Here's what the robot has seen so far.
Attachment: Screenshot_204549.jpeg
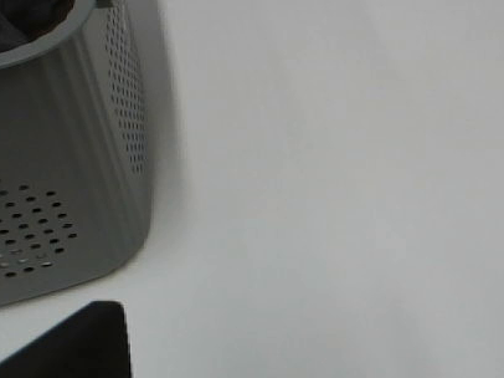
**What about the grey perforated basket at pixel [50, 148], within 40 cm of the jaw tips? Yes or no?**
Yes.

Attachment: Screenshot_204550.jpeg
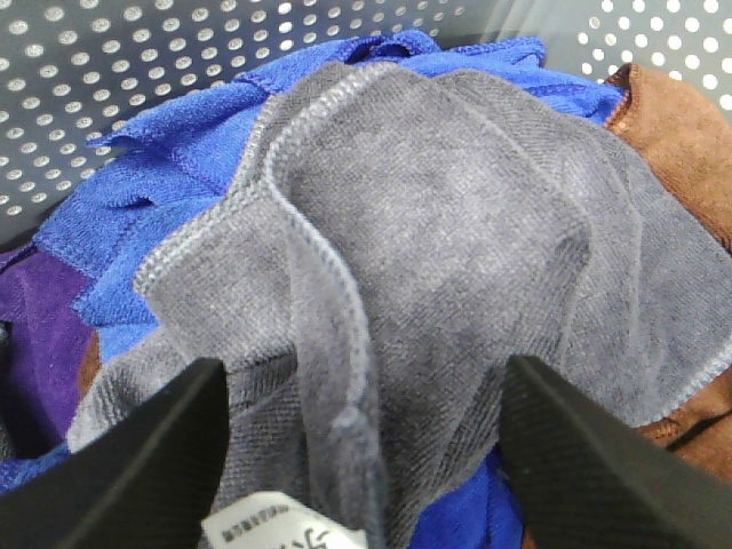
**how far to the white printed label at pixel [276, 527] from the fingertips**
It's 3.0 cm.

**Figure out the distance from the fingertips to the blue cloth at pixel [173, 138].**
My estimate: 14.1 cm.

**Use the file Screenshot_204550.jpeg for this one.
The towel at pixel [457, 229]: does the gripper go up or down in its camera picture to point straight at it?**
Head up to aim at the towel at pixel [457, 229].

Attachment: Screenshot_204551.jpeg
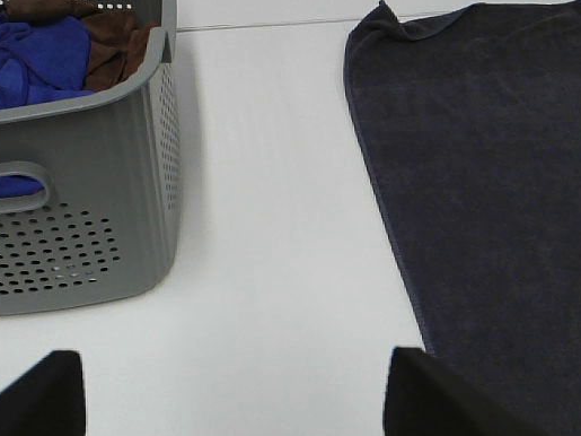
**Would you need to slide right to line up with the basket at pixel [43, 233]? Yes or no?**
No.

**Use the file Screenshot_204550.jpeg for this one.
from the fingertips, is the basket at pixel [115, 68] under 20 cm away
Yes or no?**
Yes.

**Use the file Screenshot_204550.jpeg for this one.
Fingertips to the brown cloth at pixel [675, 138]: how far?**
16.5 cm.

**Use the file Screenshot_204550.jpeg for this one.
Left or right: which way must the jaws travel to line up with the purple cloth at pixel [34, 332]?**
Easy: left.

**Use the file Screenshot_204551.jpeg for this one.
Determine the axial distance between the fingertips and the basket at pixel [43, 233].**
23.2 cm forward.

